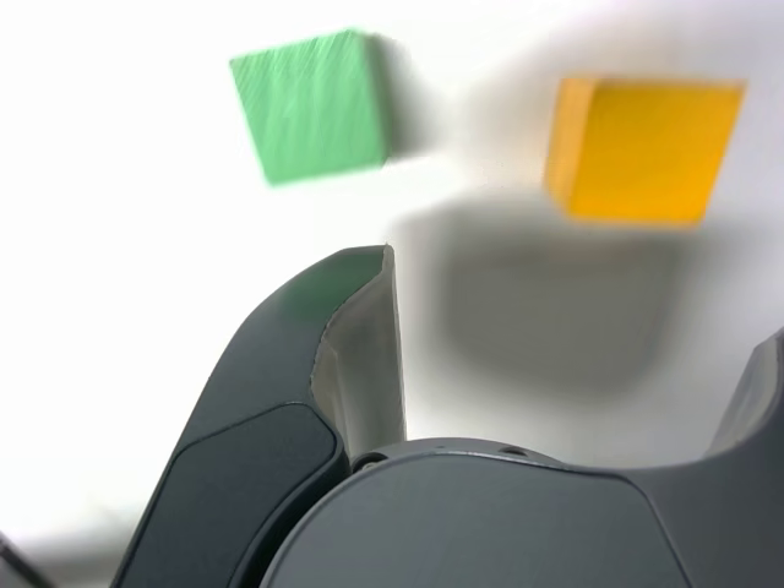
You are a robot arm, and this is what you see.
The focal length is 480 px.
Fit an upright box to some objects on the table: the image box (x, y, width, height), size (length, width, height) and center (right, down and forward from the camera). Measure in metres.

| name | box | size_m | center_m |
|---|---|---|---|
| orange cube | [545, 78, 200, 147] | [0.042, 0.040, 0.040] | [0.075, -0.049, 0.155] |

